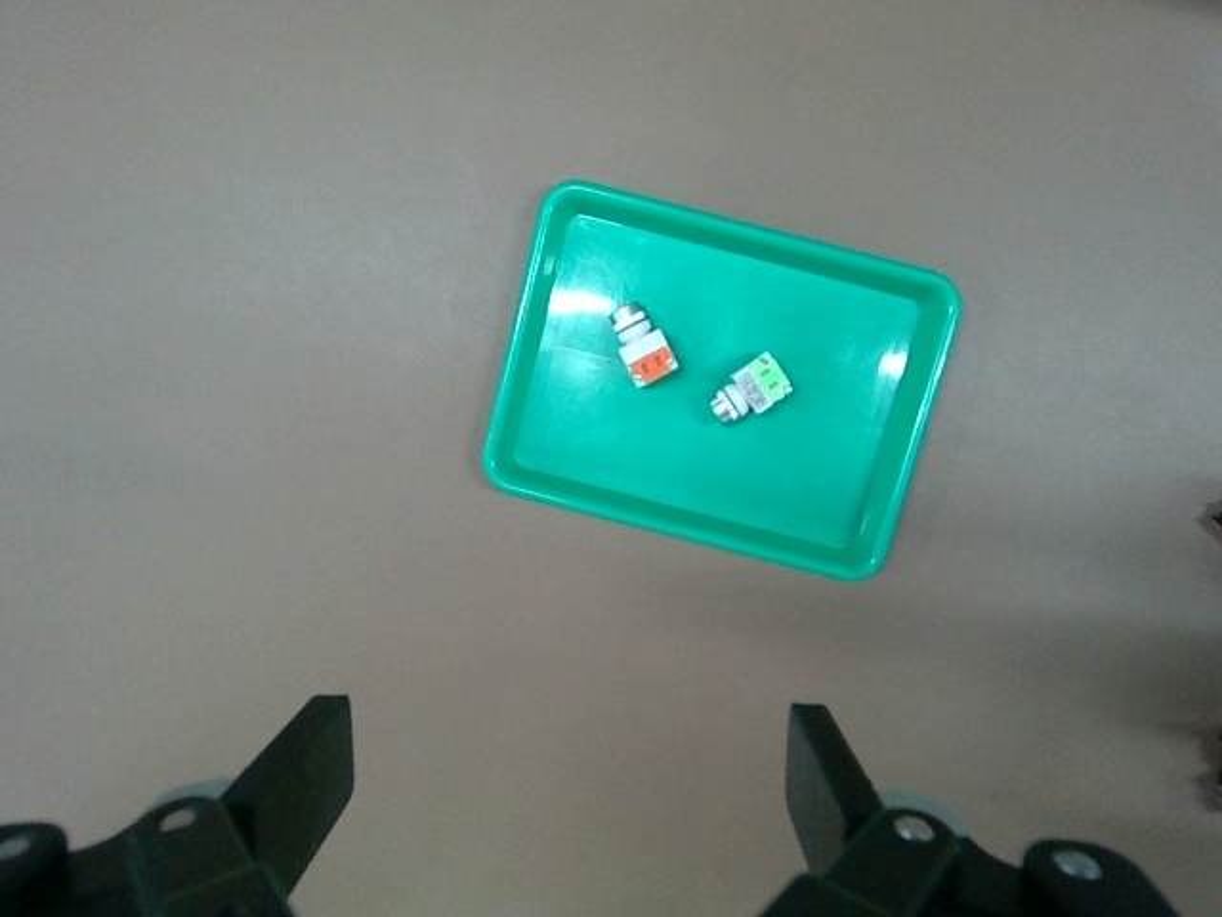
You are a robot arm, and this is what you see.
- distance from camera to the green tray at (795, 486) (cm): 62
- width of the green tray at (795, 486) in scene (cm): 34
